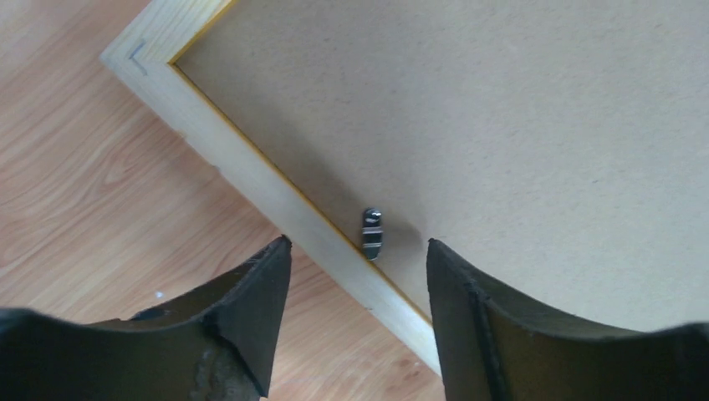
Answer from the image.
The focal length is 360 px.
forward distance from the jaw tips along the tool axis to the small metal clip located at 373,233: 1.1 centimeters
